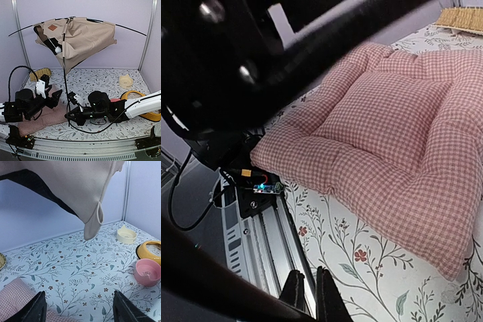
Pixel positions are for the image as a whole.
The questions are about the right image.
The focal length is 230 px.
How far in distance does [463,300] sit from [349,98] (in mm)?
315

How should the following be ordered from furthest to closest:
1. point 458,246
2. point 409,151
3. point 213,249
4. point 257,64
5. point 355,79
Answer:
point 355,79, point 213,249, point 409,151, point 458,246, point 257,64

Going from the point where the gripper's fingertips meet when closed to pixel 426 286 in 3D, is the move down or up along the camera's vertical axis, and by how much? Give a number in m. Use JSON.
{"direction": "down", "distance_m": 0.082}

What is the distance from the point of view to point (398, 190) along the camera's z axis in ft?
0.77

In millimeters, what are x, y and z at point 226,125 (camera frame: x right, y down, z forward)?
(-33, -12, 73)

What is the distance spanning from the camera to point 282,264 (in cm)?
28.9

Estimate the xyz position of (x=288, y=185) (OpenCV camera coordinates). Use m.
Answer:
(-0.056, 0.040, 0.375)

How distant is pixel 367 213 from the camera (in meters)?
0.24

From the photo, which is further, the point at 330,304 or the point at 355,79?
the point at 355,79

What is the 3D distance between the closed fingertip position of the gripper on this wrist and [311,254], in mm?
201

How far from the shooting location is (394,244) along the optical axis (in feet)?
0.81

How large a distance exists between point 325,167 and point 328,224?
0.254 ft

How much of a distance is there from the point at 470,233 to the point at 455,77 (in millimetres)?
248

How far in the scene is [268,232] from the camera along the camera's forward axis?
33.3 cm

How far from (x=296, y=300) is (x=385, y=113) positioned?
0.27 meters

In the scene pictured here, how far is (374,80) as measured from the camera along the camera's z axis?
349mm

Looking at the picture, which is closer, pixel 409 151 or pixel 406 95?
pixel 409 151

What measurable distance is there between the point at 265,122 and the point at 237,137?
295 mm

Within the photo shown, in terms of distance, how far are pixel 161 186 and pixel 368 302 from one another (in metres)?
0.67

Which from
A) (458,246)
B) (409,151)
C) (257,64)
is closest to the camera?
(257,64)

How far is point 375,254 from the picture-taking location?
0.25 meters

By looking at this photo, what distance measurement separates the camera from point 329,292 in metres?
0.07

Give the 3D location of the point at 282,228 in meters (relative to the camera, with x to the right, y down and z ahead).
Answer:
(-0.058, 0.101, 0.327)

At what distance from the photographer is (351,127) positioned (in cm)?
31.5

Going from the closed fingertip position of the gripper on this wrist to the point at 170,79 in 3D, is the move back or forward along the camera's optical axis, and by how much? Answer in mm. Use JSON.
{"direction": "back", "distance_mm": 36}

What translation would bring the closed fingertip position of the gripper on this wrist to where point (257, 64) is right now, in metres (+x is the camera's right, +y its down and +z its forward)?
(-0.015, -0.080, -0.033)
